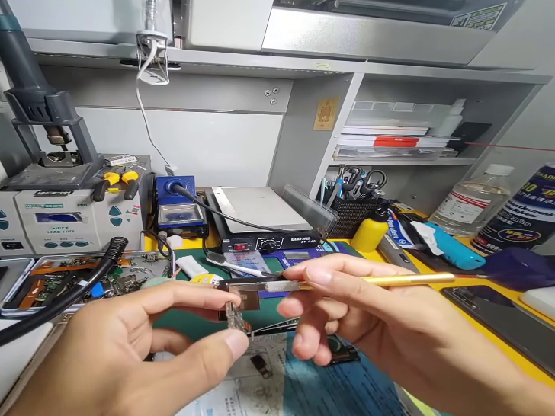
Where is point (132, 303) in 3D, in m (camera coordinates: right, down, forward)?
(-0.079, 0.071, 0.124)

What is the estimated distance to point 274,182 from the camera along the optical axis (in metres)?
0.61

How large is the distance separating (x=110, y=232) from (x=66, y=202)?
75 millimetres

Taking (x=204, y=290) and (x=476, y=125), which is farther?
(x=476, y=125)

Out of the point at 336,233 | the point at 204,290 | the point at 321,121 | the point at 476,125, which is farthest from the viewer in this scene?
the point at 476,125

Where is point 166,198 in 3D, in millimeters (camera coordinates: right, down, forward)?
(-190, -22, 388)

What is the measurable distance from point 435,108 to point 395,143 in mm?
93

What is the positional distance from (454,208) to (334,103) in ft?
1.14

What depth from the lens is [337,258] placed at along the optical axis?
19.8 centimetres

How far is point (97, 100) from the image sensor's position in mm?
334

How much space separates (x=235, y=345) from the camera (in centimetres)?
13.2

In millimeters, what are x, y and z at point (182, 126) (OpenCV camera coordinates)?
(-225, -260, 534)

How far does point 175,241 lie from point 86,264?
130 millimetres

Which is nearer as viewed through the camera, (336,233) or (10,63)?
(10,63)

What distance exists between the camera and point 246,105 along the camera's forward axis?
48.4 cm

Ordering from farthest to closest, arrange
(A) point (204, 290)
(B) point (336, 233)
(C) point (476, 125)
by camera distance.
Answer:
(C) point (476, 125), (B) point (336, 233), (A) point (204, 290)

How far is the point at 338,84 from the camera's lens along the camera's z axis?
14.65 inches

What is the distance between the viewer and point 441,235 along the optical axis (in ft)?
1.60

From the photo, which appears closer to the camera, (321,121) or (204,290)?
(204,290)

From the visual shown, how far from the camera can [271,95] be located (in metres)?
0.48

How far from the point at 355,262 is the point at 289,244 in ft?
0.71

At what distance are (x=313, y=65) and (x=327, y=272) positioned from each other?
33.1 cm

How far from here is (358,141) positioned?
0.43 metres
